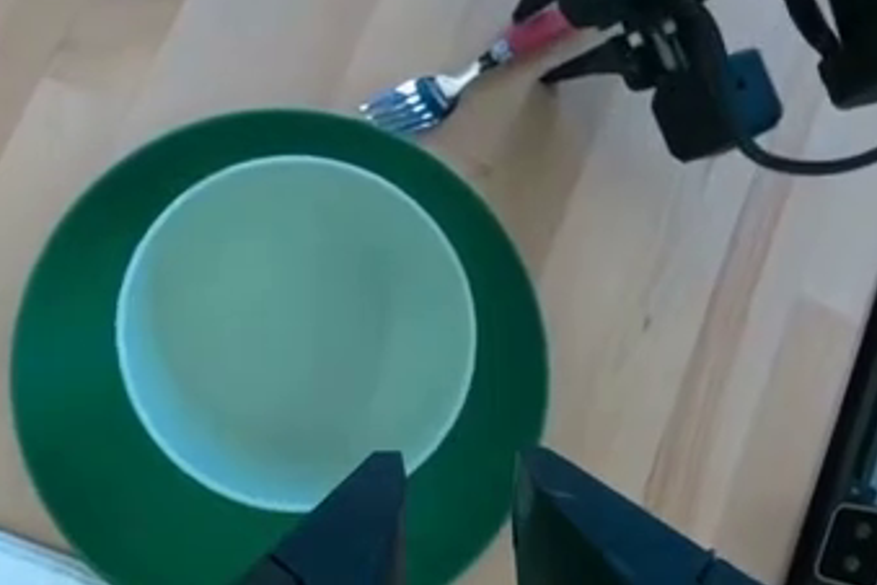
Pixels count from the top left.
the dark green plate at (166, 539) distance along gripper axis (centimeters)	24.2
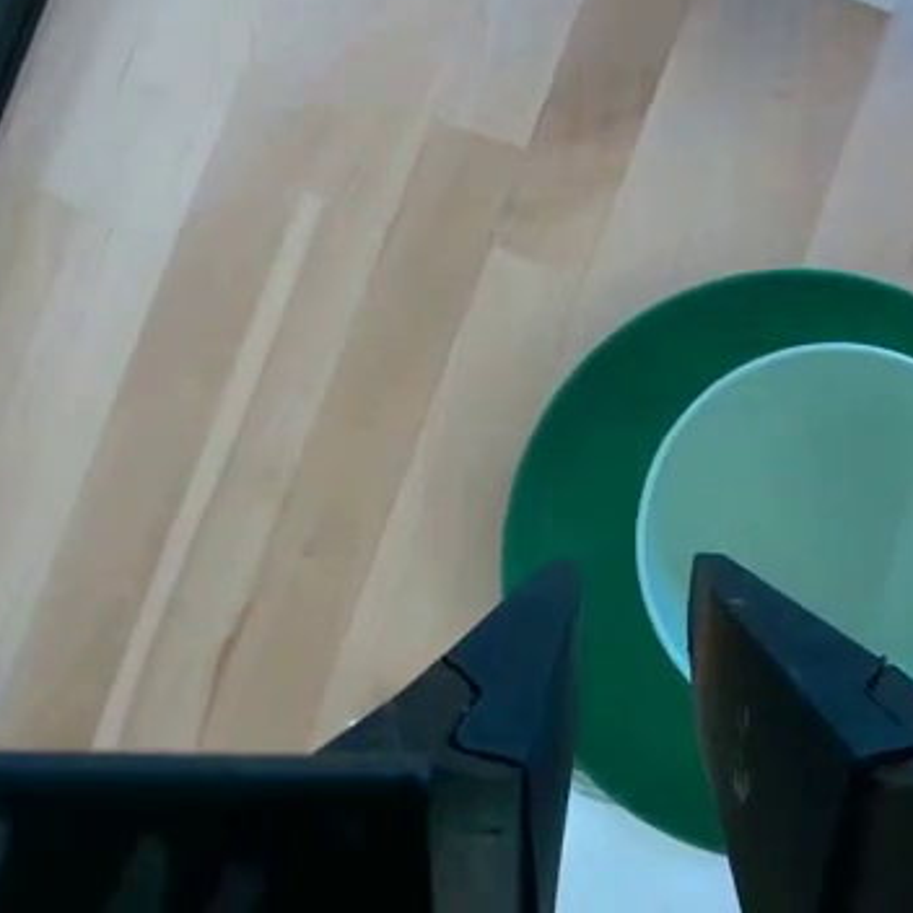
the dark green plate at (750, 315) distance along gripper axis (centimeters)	27.0
